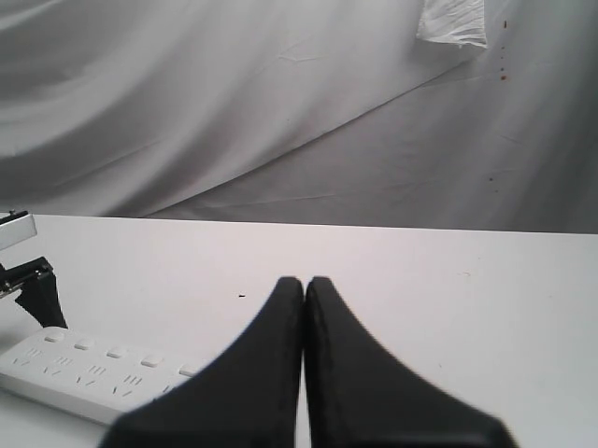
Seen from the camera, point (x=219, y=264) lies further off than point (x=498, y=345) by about 20.9 centimeters.
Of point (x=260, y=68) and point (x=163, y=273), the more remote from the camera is point (x=260, y=68).
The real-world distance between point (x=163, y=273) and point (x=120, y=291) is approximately 6.1 centimeters.
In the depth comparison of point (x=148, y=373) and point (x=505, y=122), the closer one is point (x=148, y=373).
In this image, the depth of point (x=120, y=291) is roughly 60.6 centimeters.
